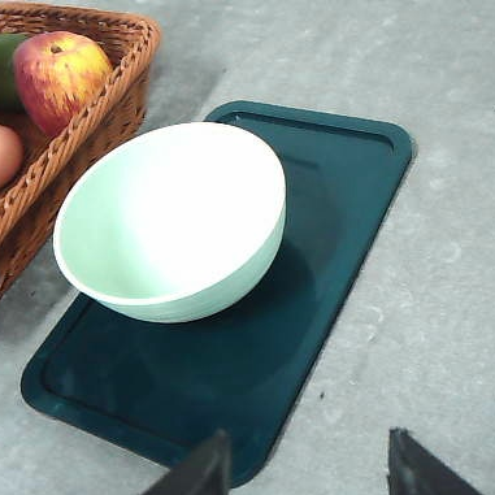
Could a parallel gripper set to 2 inches close around the bowl?
[A] Yes
[B] No
[B] No

Distance of the bowl from the lens?
[A] 15 inches
[B] 9 inches
[C] 5 inches
[A] 15 inches

What's the distance from my viewpoint to the tray at (x=152, y=389)?
[A] 8 inches
[B] 21 inches
[C] 13 inches
[D] 33 inches
[C] 13 inches

how far is it the tray at (x=152, y=389) to the bowl at (x=169, y=230)
4 inches

